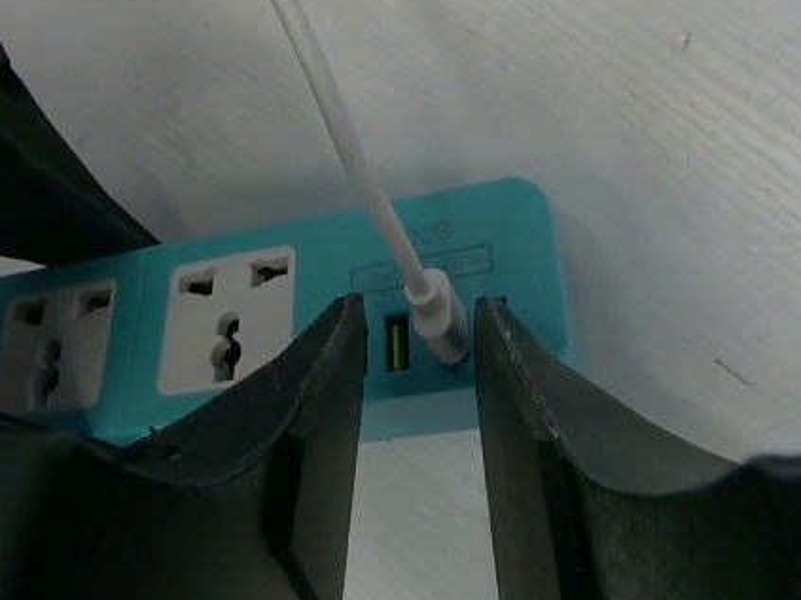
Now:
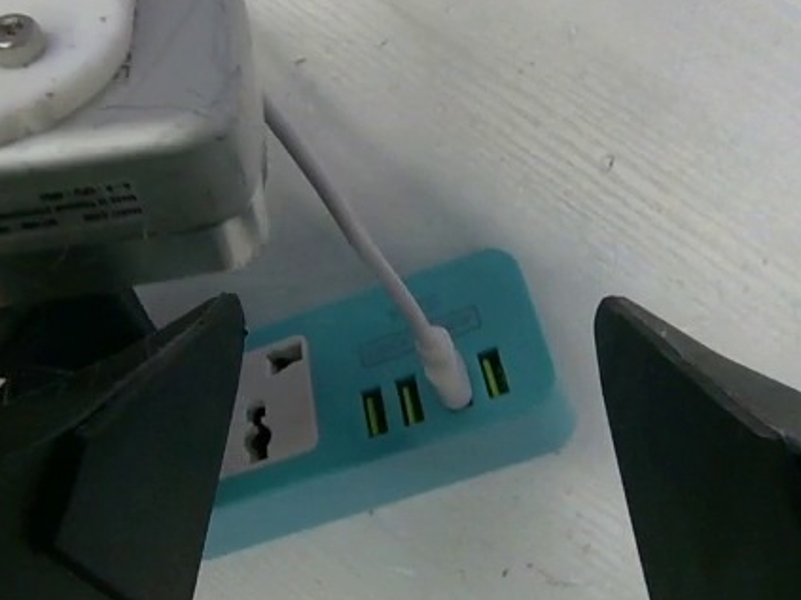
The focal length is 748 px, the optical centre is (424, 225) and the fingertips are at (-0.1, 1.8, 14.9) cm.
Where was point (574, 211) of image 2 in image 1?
[638, 100]
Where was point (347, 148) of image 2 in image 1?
[377, 27]
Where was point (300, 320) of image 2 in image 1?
[289, 230]
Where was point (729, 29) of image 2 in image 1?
out of view
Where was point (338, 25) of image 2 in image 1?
out of view
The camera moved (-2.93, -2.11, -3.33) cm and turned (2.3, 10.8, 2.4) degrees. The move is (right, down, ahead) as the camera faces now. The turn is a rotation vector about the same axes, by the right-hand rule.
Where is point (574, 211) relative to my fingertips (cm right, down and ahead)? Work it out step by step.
In image 1: (638, 100)
Lens distortion: small
Without the rotation = (638, 100) rotated by (-2.3, -10.8, -2.4) degrees = (486, 129)
Disparity in x = 486 - 574 = -88 px
Pixels from centre = 486 - 424 = 62 px
Depth = (focal length × move right - pixels from centre × move ahead) / disparity = (748 × (-2.93) - 62 × (-3.33)) / (-88) = (-2191.64 - (-206.46)) / (-88) = -1985.18 / (-88) = 22.6 cm
Right of the camera = (x - centre x) × depth / focal length = (574 - 424) × 22.6 / 748 = 4.5 cm
Down from the camera = (y - centre y) × depth / focal length = (211 - 225) × 22.6 / 748 = -0.4 cm
Offset = (right, down, depth) - fingertips = (4.5, -0.4, 22.6) - (-0.1, 1.8, 14.9) = (4.6, -2.2, 7.7) cm
Between the fingers? no
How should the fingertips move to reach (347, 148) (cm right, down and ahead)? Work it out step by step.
In image 1: (377, 27)
Lens distortion: small
Without the rotation = (377, 27) rotated by (-2.3, -10.8, -2.4) degrees = (225, 58)
Disparity in x = 225 - 347 = -122 px
Pixels from centre = 225 - 424 = -199 px
Depth = (focal length × move right - pixels from centre × move ahead) / disparity = (748 × (-2.93) - (-199) × (-3.33)) / (-122) = (-2191.64 - 662.67) / (-122) = -2854.31 / (-122) = 23.4 cm
Right of the camera = (x - centre x) × depth / focal length = (347 - 424) × 23.4 / 748 = -2.4 cm
Down from the camera = (y - centre y) × depth / focal length = (148 - 225) × 23.4 / 748 = -2.4 cm
Offset = (right, down, depth) - fingertips = (-2.4, -2.4, 23.4) - (-0.1, 1.8, 14.9) = (-2.3, -4.2, 8.5) cm
Between the fingers? no
